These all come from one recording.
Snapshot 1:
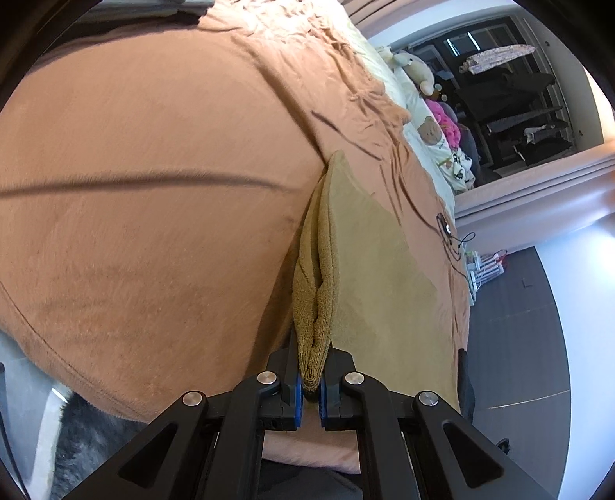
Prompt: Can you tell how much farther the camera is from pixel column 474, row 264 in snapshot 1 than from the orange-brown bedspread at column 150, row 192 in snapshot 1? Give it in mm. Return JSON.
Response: {"result_mm": 1400}

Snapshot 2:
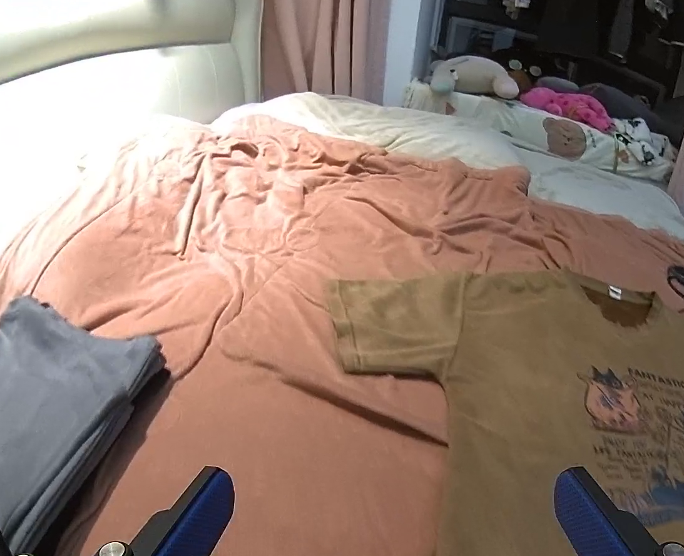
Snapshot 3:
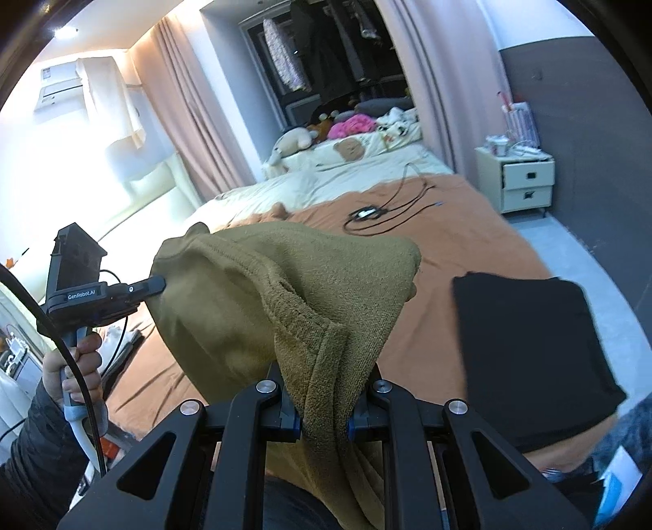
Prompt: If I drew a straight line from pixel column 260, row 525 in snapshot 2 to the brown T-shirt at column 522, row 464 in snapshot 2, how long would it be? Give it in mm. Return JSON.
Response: {"result_mm": 227}

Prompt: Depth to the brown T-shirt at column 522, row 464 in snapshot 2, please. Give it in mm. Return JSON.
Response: {"result_mm": 278}

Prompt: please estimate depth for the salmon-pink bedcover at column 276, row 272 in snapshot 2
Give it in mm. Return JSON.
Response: {"result_mm": 561}

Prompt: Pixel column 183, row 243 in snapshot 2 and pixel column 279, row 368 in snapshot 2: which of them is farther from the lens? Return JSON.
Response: {"result": "pixel column 183, row 243 in snapshot 2"}

